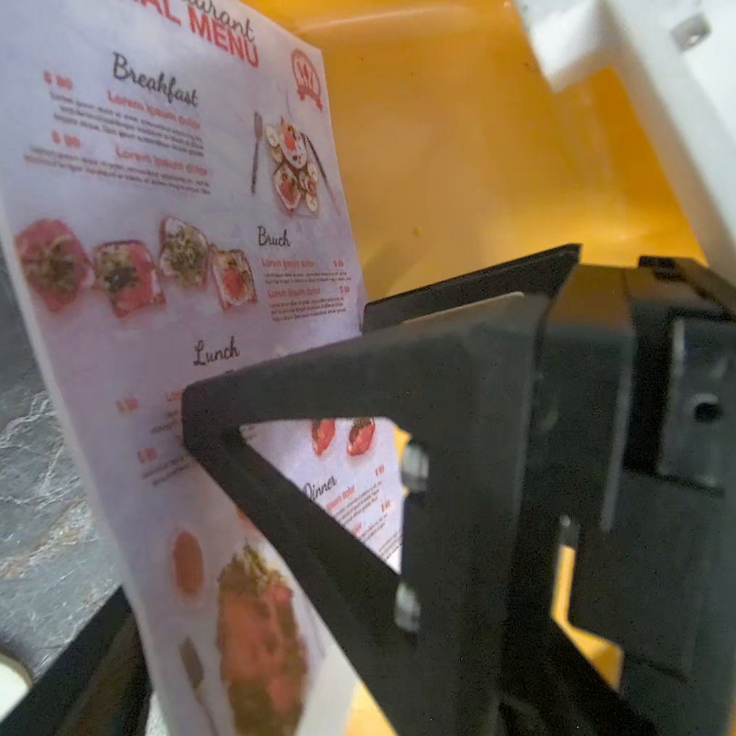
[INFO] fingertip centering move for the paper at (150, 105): 4.1 cm to the left / 7.7 cm up
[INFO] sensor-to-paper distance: 12.3 cm
